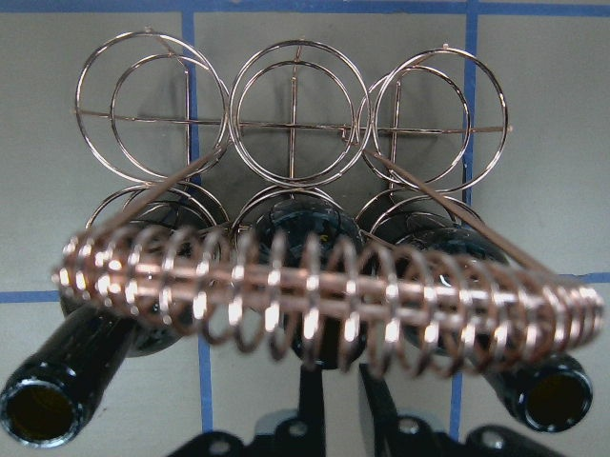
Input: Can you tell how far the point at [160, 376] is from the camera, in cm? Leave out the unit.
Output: 40.1
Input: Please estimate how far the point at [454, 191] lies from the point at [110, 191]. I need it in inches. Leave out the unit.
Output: 11.5
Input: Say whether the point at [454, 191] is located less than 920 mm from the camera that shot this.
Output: Yes
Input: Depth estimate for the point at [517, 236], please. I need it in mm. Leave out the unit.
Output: 403
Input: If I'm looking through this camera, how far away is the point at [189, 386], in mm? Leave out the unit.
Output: 404
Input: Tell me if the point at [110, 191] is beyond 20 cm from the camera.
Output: Yes
